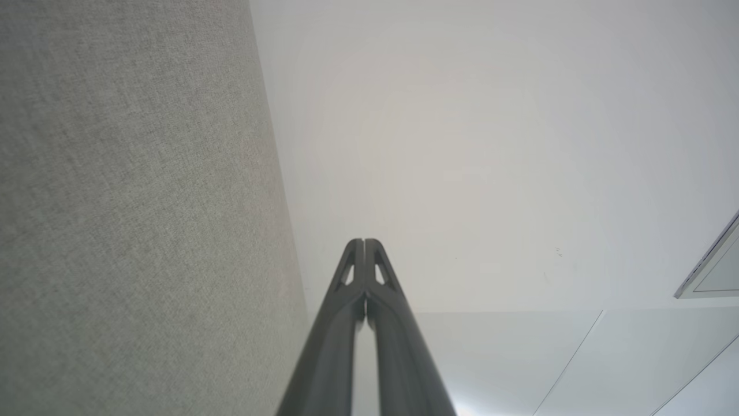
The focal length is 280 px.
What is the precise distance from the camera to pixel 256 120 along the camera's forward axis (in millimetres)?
331

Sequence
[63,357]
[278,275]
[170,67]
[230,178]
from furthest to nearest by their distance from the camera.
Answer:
[278,275] → [230,178] → [170,67] → [63,357]

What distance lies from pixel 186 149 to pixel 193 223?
0.054 m

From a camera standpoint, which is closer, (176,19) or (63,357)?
(63,357)

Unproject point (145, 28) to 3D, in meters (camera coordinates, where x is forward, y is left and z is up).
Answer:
(0.163, 0.132, 0.103)

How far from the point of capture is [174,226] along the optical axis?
0.617 ft

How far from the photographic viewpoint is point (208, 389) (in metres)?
0.221

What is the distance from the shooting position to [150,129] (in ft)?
0.554

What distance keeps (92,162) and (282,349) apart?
0.329 metres

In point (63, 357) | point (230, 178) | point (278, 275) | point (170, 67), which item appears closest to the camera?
point (63, 357)

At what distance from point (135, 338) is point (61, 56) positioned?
0.492 ft

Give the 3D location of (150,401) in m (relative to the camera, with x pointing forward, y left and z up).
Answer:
(0.168, 0.135, -0.125)

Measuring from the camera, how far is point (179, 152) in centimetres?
19.4

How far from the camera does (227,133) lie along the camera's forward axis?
10.10 inches

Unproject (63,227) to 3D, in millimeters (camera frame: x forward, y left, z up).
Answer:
(122, 137, -12)

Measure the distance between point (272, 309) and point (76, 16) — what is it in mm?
313

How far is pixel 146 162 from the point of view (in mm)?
166

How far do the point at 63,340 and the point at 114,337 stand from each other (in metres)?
0.027

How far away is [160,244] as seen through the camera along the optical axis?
177 millimetres

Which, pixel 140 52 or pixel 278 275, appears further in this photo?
pixel 278 275

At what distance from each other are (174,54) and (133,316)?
0.169m

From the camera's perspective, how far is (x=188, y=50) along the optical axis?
0.664 feet

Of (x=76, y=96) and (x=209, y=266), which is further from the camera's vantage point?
(x=209, y=266)
